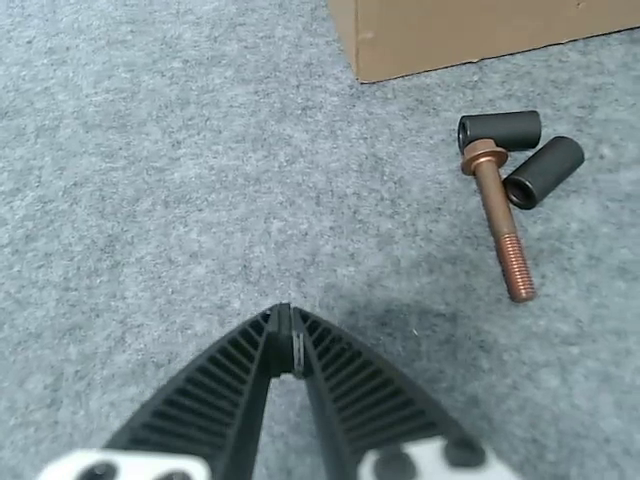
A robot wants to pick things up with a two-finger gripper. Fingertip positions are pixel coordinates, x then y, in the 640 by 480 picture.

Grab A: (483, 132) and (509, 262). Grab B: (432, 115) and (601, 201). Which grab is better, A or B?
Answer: B

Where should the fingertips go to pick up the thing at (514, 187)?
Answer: [[453, 192], [586, 156]]

